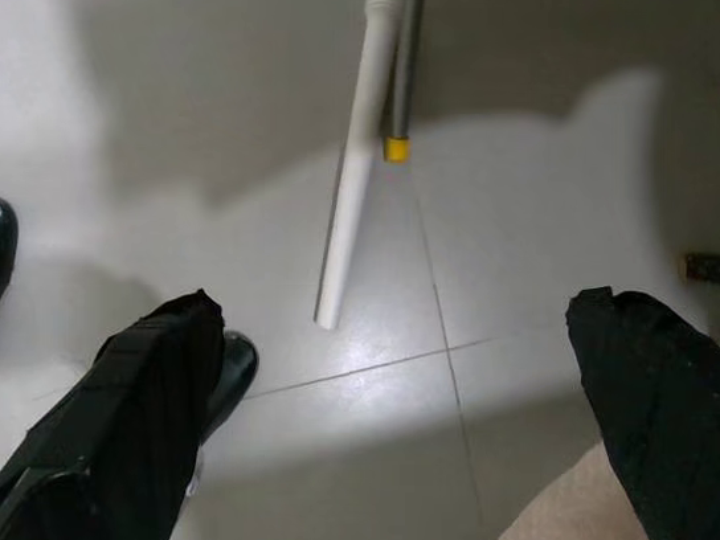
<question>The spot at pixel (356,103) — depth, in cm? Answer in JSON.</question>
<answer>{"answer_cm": 64.1}</answer>
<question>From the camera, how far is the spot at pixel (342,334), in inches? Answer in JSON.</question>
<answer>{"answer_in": 26.9}</answer>
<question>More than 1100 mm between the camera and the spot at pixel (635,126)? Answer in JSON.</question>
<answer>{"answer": false}</answer>
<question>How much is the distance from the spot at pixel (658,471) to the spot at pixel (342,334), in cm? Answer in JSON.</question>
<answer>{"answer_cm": 61.2}</answer>
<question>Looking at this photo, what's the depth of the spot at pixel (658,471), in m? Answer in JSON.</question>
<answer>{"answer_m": 0.078}</answer>
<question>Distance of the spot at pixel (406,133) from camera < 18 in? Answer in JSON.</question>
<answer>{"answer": false}</answer>
